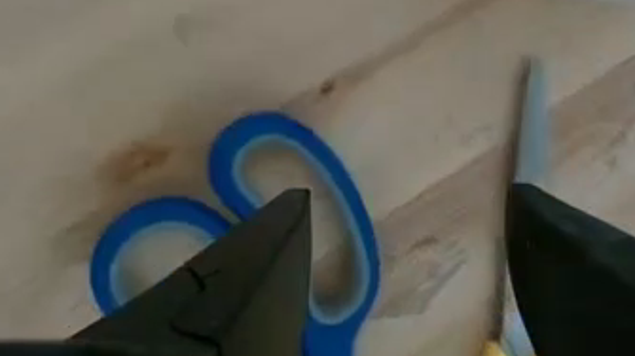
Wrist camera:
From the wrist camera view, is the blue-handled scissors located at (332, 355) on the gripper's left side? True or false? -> True.
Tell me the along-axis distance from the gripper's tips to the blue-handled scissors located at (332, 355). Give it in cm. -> Approximately 5.1 cm.
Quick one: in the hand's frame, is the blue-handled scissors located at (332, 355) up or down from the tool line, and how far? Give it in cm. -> 8.1 cm down.
